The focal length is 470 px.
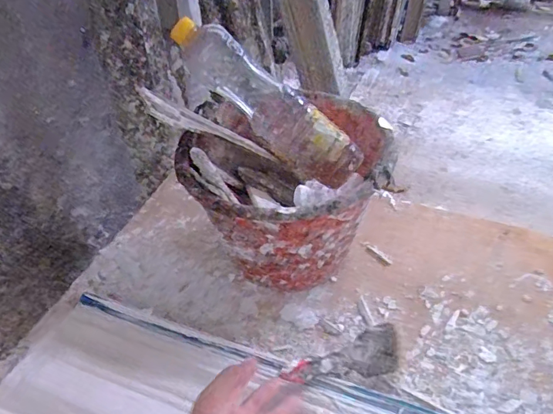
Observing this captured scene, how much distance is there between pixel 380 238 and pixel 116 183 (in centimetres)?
68.2

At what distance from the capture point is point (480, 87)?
261.4cm

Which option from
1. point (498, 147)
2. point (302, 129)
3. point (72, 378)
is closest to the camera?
point (72, 378)

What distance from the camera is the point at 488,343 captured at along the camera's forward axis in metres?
0.623

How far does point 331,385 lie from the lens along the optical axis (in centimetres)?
51.9

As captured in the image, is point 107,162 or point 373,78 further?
point 373,78

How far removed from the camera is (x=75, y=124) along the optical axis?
97.0cm

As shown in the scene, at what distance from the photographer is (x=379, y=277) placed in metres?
0.707

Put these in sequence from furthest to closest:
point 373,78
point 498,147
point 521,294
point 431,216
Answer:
point 373,78 → point 498,147 → point 431,216 → point 521,294

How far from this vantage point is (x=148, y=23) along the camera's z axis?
0.724 meters

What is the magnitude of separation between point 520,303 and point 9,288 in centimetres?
87.0

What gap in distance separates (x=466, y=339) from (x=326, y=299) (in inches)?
7.67

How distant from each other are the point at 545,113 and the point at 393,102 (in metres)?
0.758

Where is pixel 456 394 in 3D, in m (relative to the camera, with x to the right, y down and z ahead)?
(0.219, 0.229, 0.573)

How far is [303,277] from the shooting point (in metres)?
0.658

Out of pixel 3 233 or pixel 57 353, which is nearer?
pixel 57 353

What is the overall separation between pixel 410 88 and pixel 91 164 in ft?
6.679

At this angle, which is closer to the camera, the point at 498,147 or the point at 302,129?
the point at 302,129

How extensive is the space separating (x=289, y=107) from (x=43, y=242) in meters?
0.620

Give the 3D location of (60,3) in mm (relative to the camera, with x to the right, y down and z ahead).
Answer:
(-381, -359, 831)

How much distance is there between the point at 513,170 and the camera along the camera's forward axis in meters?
2.071

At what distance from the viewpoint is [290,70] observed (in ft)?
3.538

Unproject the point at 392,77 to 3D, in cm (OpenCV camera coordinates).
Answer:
(66.5, -74.6, 269.7)
